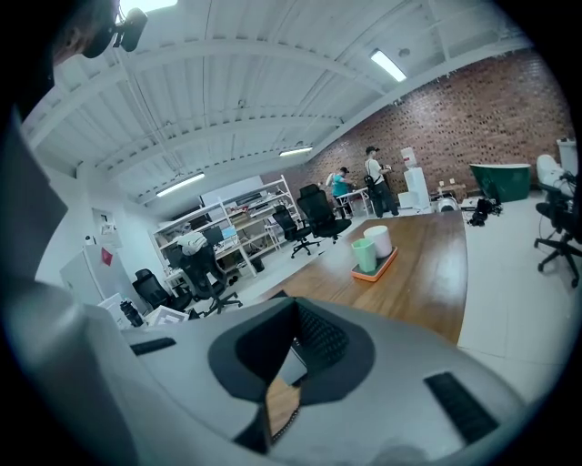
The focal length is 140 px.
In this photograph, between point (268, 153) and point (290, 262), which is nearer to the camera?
point (290, 262)

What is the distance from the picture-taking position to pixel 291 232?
258.4 cm

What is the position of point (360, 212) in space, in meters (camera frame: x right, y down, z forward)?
(1.774, -0.493, 3.348)

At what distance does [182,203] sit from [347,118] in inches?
205.02

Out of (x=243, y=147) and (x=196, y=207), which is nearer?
(x=243, y=147)

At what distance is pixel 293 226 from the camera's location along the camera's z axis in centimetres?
282.6

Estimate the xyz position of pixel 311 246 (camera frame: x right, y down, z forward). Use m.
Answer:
(0.408, 0.317, 2.915)

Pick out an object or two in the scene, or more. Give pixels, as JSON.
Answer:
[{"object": "ribbed white ceiling", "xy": [255, 99]}]

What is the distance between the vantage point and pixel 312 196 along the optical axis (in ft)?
6.688

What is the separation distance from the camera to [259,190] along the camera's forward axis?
11.983ft

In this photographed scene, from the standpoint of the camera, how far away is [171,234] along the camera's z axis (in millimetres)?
2980

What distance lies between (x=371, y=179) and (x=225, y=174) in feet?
12.155

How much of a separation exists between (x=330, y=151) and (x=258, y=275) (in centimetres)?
397.8

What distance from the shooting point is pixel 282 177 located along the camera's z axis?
3782 mm

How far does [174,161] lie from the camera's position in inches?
80.74

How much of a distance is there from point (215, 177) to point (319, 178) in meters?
3.405

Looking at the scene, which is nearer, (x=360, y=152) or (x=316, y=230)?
(x=316, y=230)

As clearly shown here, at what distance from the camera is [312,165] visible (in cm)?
470.5
